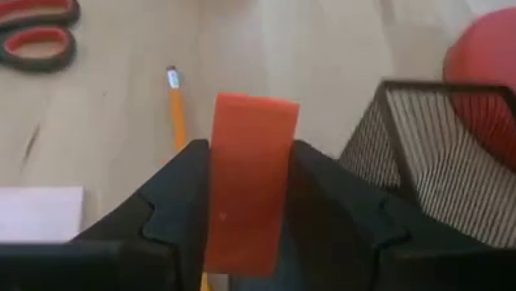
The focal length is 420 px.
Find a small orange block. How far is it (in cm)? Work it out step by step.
Location: (254, 120)
Edge pixels: (238, 275), (258, 98)
Apparent size = √((258 - 238)² + (275 - 98)²) = 178 px
Physical size ≈ 4.5 cm
Depth = focal length × physical size / apparent size = 420 × 4.5 / 178 = 10.6 cm
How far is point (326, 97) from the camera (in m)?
0.280
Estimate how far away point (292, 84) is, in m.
0.285
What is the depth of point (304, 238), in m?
0.092
